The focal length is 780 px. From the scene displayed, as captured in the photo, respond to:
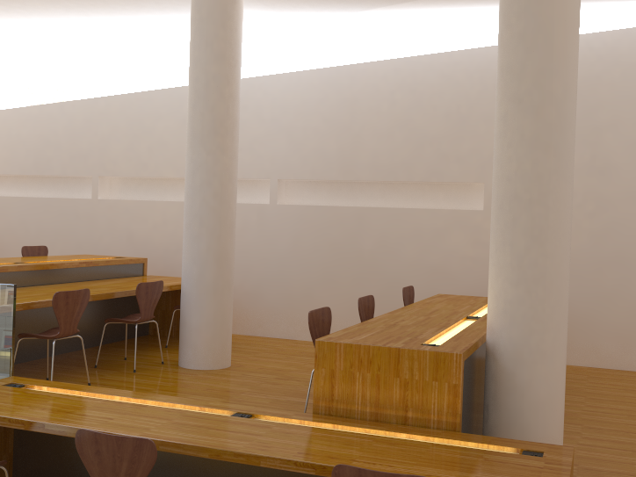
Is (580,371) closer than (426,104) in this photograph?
Yes

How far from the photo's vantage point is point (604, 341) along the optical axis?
6.96 metres

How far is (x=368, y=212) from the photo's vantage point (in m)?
7.71

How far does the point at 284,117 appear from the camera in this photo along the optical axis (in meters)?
8.02

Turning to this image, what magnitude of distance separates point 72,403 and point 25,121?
5983 millimetres

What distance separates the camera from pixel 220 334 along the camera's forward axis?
6.28m

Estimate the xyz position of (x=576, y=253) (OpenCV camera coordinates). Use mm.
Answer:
(2341, 135, 7038)

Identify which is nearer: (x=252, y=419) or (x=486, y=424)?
(x=252, y=419)

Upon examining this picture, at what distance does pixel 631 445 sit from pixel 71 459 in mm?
3201

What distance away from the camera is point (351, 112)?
776cm

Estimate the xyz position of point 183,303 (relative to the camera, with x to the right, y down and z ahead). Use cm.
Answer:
(-109, 53, 632)

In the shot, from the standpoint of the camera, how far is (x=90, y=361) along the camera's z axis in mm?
6421

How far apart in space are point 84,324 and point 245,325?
1.79m

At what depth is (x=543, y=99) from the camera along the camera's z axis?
4030mm

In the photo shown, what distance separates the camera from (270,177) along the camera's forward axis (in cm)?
808

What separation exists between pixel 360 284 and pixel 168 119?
2799 mm

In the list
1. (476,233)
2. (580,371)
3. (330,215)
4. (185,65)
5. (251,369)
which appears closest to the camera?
(251,369)

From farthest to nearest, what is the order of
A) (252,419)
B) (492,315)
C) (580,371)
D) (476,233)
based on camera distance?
(476,233)
(580,371)
(492,315)
(252,419)

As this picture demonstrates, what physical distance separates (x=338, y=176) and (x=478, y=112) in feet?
4.92

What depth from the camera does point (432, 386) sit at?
12.5 feet

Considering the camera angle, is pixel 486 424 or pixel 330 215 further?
pixel 330 215

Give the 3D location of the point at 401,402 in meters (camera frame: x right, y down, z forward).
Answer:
(0.41, 0.81, 3.86)

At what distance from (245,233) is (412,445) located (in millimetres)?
4937
